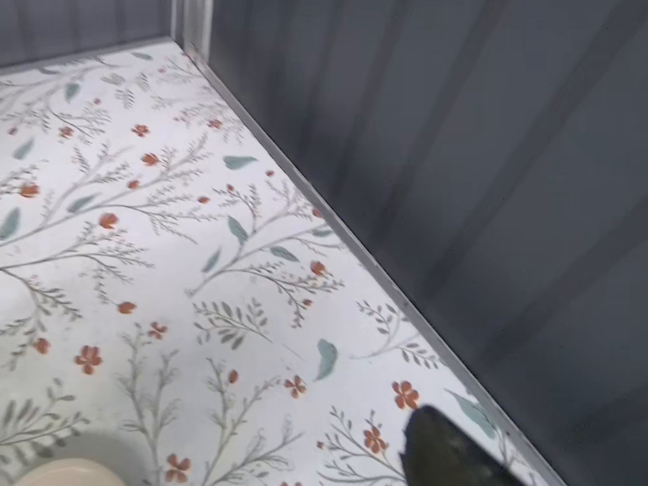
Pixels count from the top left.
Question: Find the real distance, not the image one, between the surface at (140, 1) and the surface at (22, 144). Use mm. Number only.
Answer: 231

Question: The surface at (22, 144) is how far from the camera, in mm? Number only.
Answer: 333

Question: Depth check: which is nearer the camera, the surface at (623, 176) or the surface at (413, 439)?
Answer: surface at (413, 439)

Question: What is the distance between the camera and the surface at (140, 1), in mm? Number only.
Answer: 456

